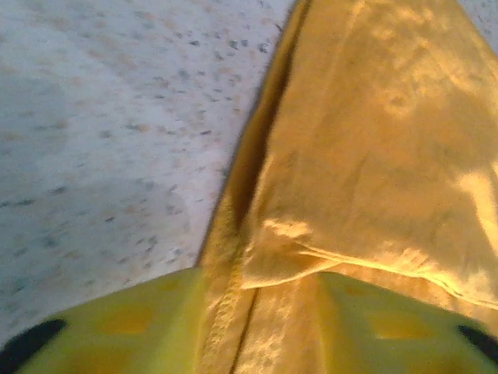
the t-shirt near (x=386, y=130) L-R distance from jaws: 5.9 centimeters to the right.
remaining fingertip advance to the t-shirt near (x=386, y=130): 8.2 centimeters.
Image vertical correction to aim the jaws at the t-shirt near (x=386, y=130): Up.
